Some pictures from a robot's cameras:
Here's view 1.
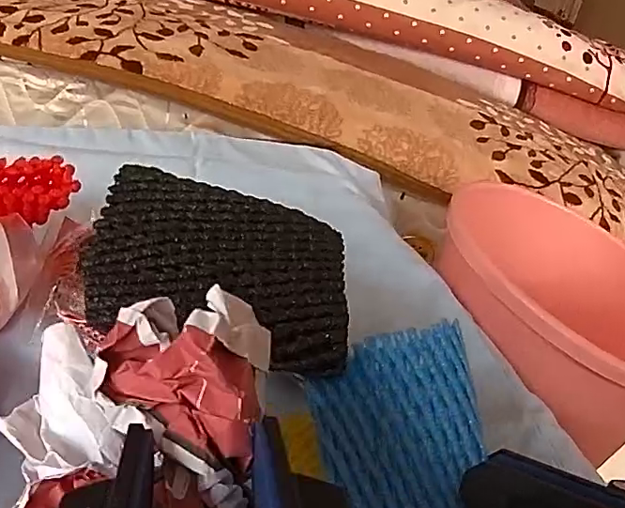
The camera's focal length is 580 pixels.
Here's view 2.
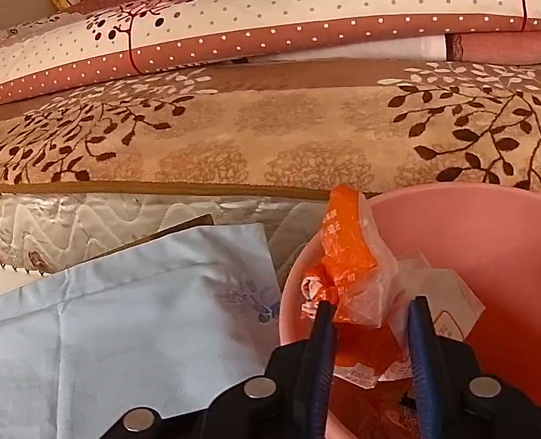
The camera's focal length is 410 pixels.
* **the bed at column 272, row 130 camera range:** 42.8 cm
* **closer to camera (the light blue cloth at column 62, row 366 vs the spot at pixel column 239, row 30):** The light blue cloth at column 62, row 366
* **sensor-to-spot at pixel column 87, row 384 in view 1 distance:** 12.1 cm
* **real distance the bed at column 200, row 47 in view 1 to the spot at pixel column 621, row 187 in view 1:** 53.9 cm
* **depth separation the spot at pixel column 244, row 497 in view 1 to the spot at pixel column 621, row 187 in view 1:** 55.1 cm
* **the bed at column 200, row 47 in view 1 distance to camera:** 58.1 cm
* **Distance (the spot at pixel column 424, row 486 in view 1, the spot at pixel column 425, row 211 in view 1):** 43.2 cm
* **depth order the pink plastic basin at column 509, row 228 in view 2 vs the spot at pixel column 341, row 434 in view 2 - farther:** The pink plastic basin at column 509, row 228 in view 2
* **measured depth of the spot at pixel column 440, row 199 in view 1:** 57.7 cm
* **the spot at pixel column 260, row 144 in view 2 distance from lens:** 41.5 cm
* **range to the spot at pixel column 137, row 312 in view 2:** 25.6 cm
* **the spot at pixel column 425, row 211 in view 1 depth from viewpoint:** 58.8 cm
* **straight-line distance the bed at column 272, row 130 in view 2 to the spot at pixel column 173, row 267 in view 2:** 20.7 cm
